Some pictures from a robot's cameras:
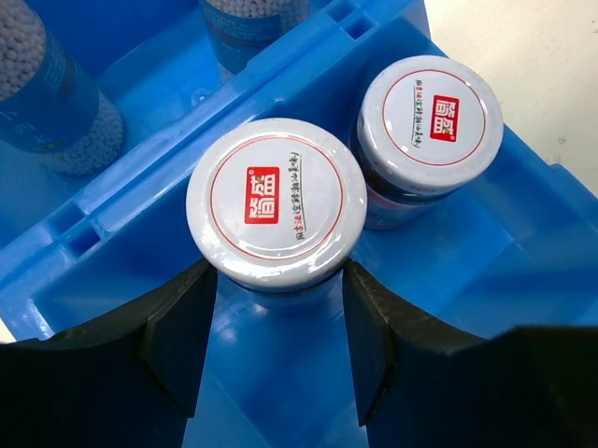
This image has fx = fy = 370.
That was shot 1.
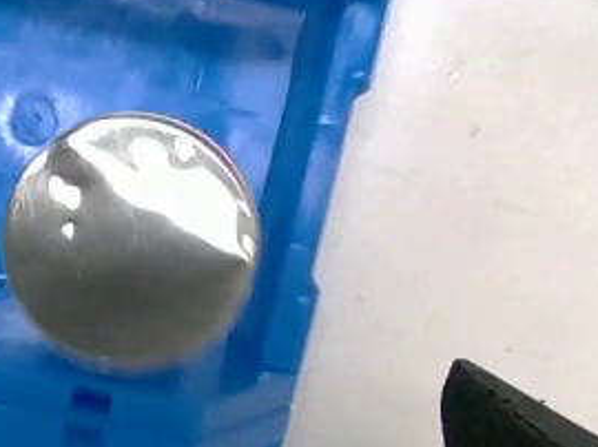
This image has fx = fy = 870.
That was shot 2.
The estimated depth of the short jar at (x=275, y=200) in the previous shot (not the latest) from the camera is 109mm.
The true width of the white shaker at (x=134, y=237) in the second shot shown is 56mm.
